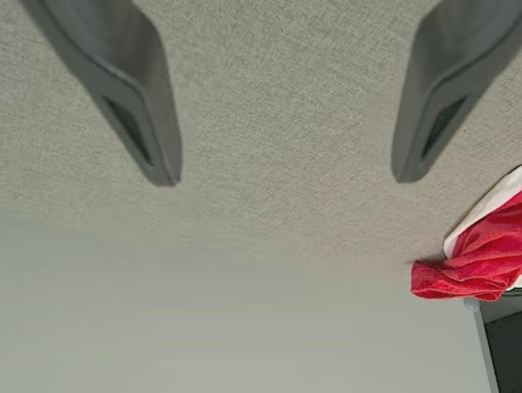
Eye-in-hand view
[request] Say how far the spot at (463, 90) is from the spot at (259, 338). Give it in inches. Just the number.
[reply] 30.6
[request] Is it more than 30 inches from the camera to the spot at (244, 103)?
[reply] No
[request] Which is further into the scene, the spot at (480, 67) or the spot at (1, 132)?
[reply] spot at (1, 132)
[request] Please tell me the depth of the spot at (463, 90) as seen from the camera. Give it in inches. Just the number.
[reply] 3.1
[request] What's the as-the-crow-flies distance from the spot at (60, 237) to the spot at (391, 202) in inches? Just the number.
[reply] 19.7
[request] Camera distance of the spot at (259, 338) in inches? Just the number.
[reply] 32.2
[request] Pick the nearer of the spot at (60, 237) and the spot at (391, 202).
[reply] spot at (391, 202)
